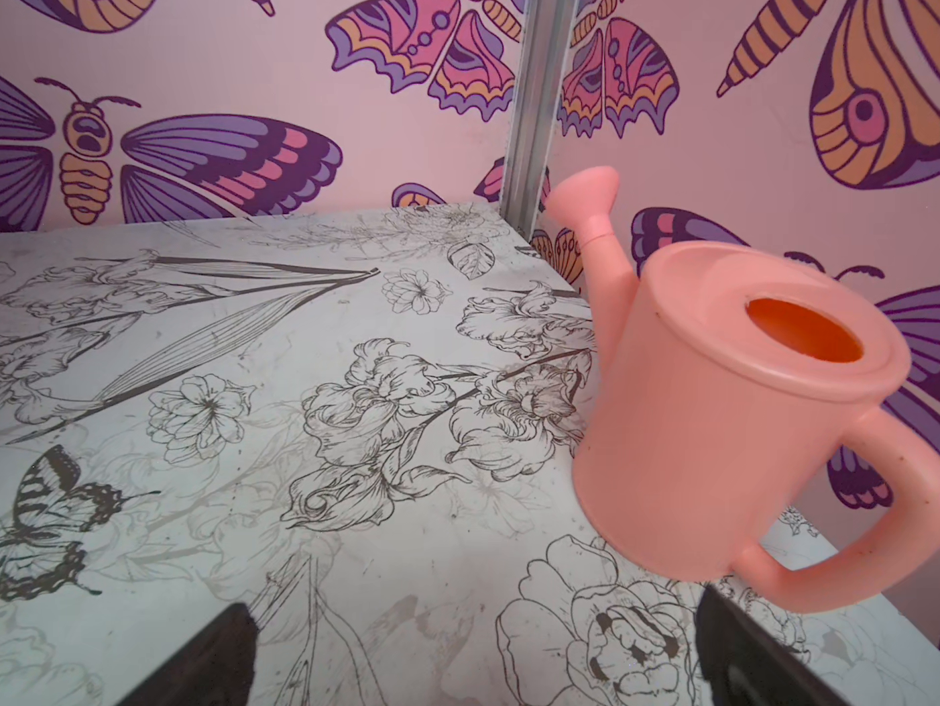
- measured fingertip distance to the pink watering can near (753, 364): 11.5 cm
